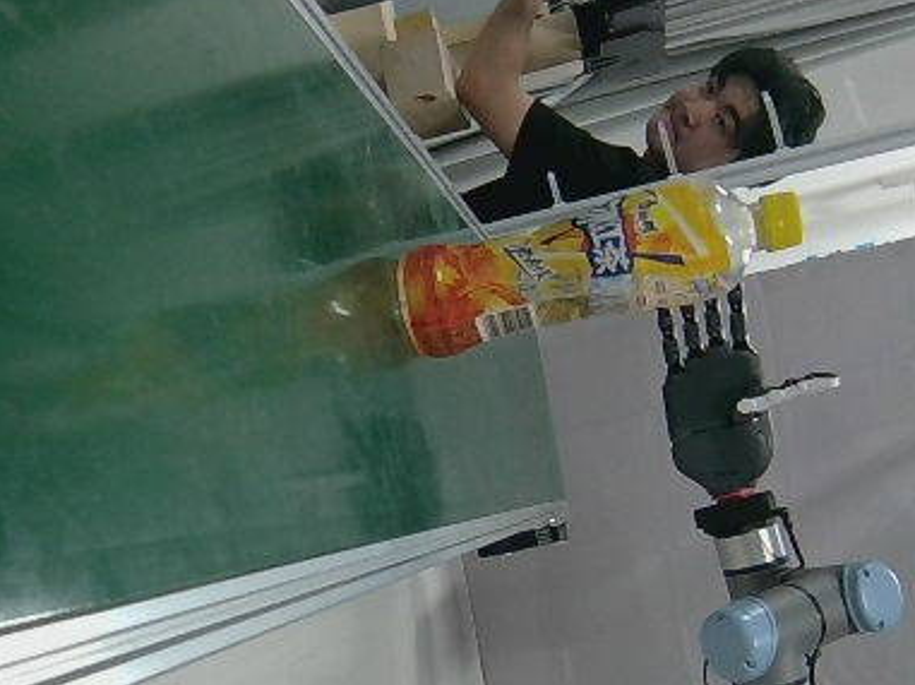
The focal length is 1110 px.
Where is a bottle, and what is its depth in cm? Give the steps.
Position in the image: (664, 246)
Edge pixels: (589, 210), (610, 311)
Apparent span = √((610 − 589)² + (311 − 210)²) = 103 px
Actual span ≈ 6.0 cm
Distance = focal length × actual span ÷ apparent span = 1110 × 6.0 ÷ 103 = 64.7 cm
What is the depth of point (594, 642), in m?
1.604
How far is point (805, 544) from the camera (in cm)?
153.2
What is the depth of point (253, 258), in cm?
37.7
